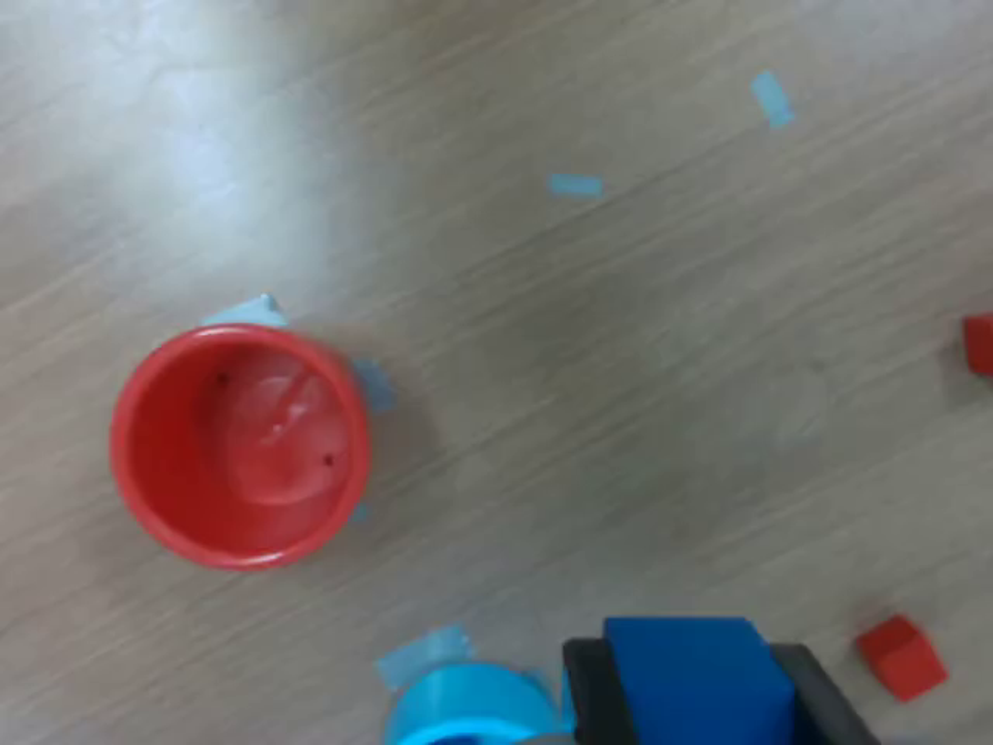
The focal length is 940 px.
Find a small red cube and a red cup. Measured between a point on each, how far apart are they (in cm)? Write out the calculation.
Small red cube: at (897, 652), depth ≈ 42.8 cm
Red cup: at (239, 435), depth ≈ 42.4 cm
Difference in the image plane ≈ 30.9 cm
Depth difference = 42.8 - 42.4 = 0.4 cm
Total distance = √(difference in the image plane² + depth difference²) = √(30.9² + 0.4²) = 30.9 cm
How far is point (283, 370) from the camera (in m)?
0.421
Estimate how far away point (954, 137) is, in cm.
42.1
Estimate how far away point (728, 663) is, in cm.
15.0
